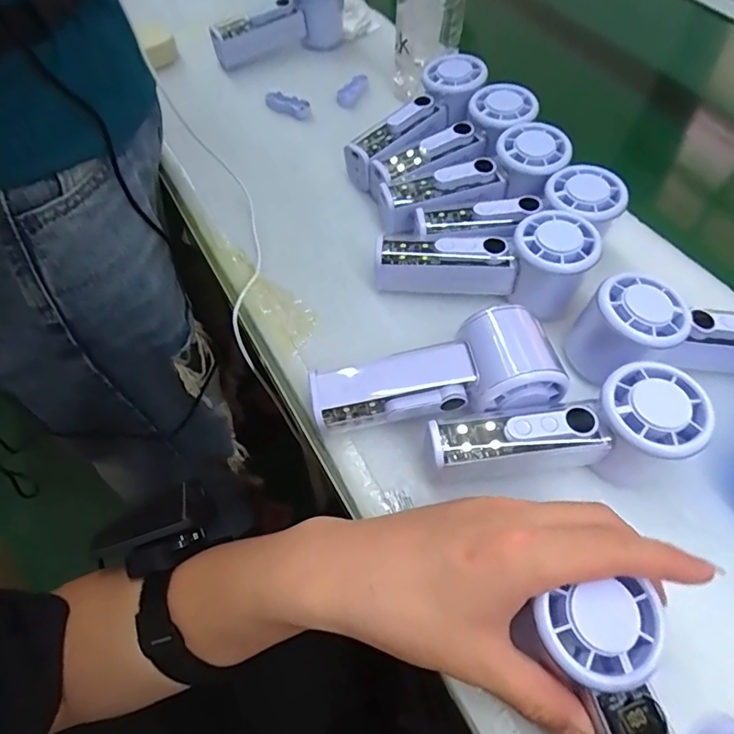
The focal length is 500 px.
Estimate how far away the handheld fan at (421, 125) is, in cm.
44.3
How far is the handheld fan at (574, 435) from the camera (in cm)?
28.9
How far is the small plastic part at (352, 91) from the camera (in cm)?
52.8
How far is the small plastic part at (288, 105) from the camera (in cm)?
50.9
